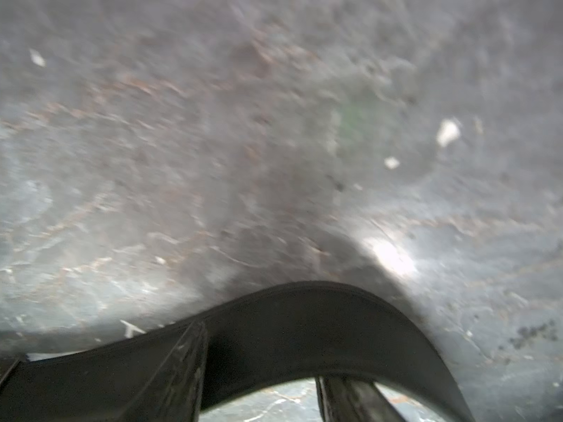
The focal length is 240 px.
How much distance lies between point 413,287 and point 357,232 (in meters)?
0.030

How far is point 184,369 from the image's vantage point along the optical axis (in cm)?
7.0

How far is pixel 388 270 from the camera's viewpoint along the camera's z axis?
0.295 feet

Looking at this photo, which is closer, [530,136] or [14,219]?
[530,136]

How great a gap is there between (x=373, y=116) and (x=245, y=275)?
0.070 meters

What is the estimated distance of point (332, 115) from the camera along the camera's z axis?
0.236 ft

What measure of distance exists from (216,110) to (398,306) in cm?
9.4

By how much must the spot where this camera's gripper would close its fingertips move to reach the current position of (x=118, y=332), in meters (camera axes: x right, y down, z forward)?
(-0.075, 0.010, 0.019)

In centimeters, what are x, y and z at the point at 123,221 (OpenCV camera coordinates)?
(-6.5, 0.4, 9.1)

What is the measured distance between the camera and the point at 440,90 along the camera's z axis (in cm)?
6.8

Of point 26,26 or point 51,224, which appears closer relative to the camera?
point 26,26

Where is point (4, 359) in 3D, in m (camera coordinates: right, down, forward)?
(-0.174, 0.087, 0.135)

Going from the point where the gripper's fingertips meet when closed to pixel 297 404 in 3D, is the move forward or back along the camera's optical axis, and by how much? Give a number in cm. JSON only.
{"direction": "forward", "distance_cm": 2.7}

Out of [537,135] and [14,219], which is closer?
[537,135]

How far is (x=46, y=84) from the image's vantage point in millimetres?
73

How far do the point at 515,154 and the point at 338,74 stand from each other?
0.054 m

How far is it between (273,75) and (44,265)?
131 millimetres

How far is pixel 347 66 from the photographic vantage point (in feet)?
0.219

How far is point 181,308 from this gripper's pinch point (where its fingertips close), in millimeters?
39

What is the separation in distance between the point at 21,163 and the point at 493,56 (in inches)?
6.28

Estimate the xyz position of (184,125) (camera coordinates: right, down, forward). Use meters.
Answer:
(-0.032, -0.027, 0.075)

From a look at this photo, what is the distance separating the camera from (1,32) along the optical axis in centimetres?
6.7

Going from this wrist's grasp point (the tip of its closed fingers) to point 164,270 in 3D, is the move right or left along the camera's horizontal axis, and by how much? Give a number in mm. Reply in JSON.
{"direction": "left", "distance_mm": 42}

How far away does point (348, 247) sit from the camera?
88 millimetres

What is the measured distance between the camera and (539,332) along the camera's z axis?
0.095 metres
